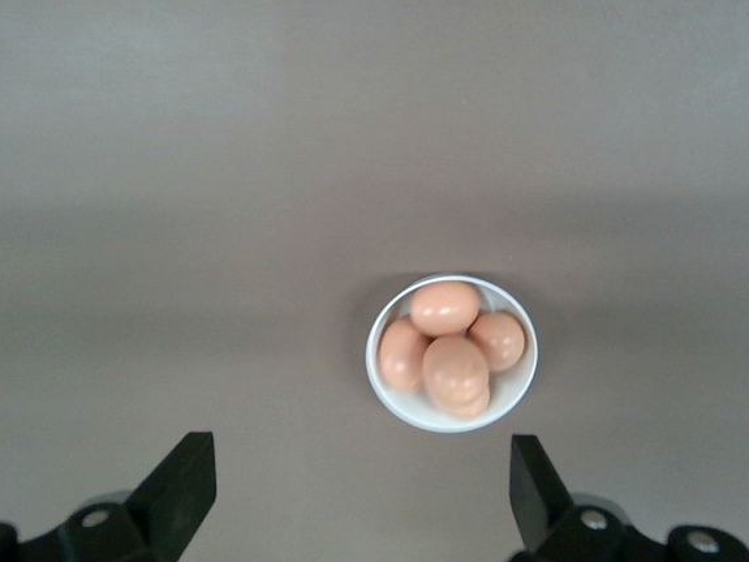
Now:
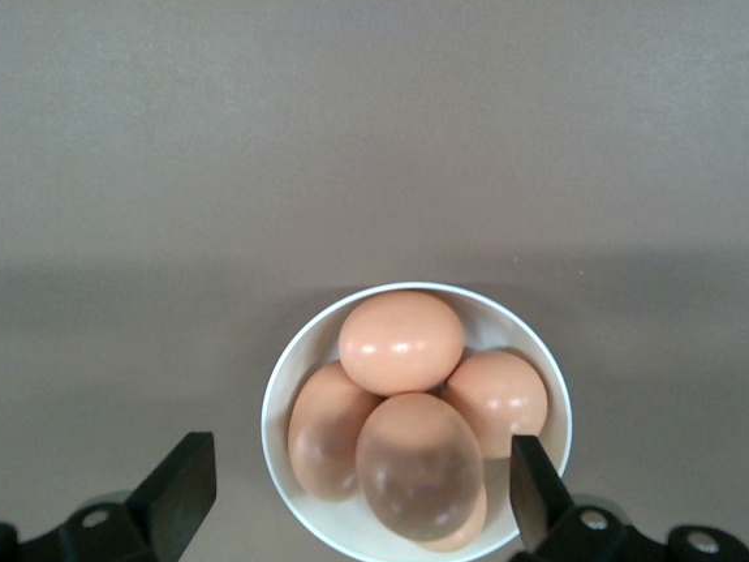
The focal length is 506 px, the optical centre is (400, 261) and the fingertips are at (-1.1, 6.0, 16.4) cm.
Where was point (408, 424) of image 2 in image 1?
[450, 351]
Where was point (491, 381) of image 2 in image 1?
[494, 330]
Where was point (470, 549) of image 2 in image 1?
[481, 417]
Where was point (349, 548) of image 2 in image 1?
[414, 416]
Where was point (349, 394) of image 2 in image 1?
[415, 335]
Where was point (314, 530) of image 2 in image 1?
[395, 407]
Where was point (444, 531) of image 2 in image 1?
[469, 402]
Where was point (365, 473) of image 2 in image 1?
[428, 375]
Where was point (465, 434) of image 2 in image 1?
[479, 357]
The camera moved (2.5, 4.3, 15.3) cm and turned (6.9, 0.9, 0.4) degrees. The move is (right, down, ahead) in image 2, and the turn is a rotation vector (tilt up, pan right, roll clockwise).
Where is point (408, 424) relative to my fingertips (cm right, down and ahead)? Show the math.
In image 1: (450, 351)
Lens distortion: small
Without the rotation = (450, 351) rotated by (-6.9, -0.9, -0.4) degrees = (444, 415)
Shift in x = 444 - 408 = 36 px
Pixels from centre = 444 - 400 = 44 px
Depth = (focal length * move right - pixels from centre * move ahead) / shift = (506 * 2.5 - 44 * 15.3) / 36 = (1265 - 673.2) / 36 = 591.8 / 36 = 16.4 cm
Right of the camera = (x - centre x) * depth / focal length = (408 - 400) * 16.4 / 506 = 0.3 cm
Down from the camera = (y - centre y) * depth / focal length = (424 - 261) * 16.4 / 506 = 5.3 cm
From the fingertips = (right, down, depth) - fingertips = (0.3, 5.3, 16.4) - (-1.1, 6.0, 16.4) = (1.4, -0.7, 0.0) cm
Between the fingers? yes
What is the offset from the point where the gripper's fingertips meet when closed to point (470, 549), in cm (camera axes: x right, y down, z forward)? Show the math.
In image 1: (481, 417)
Lens distortion: small
Without the rotation = (481, 417) rotated by (-6.9, -0.9, -0.4) degrees = (478, 486)
Shift in y = 486 - 549 = -63 px
Pixels from centre = 486 - 261 = 225 px
Depth = (focal length * move down - pixels from centre * move ahead) / shift = (506 * 4.3 - 225 * 15.3) / (-63) = (2175.8 - 3442.5) / (-63) = -1266.7 / (-63) = 20.1 cm
Right of the camera = (x - centre x) * depth / focal length = (470 - 400) * 20.1 / 506 = 2.8 cm
Down from the camera = (y - centre y) * depth / focal length = (549 - 261) * 20.1 / 506 = 11.4 cm
From the fingertips = (right, down, depth) - fingertips = (2.8, 11.4, 20.1) - (-1.1, 6.0, 16.4) = (3.9, 5.4, 3.7) cm
Between the fingers? no
